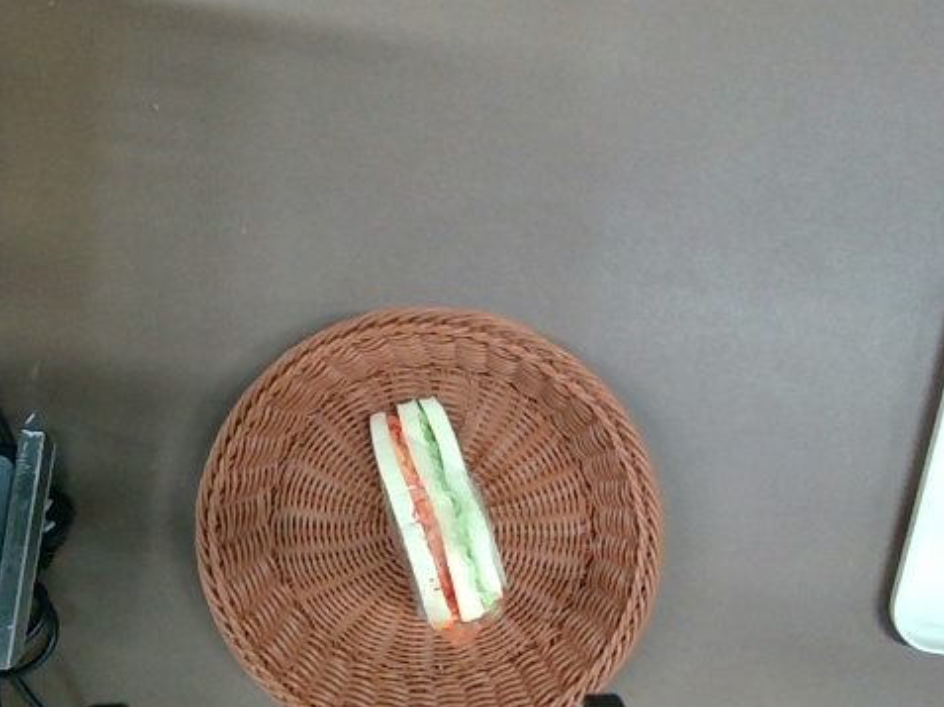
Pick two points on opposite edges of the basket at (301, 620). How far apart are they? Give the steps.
True span ≈ 29.1 cm
Opposite edges: (196, 533), (661, 533)
Span in the image = 661 - 196 = 465 px
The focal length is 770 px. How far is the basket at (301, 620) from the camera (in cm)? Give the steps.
Distance = focal length × true span / span in the image = 770 × 29.1 / 465 = 48.2 cm
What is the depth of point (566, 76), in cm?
49.0
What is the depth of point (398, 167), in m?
0.500
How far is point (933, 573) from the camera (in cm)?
53.7
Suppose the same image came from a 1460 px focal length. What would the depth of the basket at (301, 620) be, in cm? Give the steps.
Distance = focal length × true span / span in the image = 1460 × 29.1 / 465 = 91.4 cm
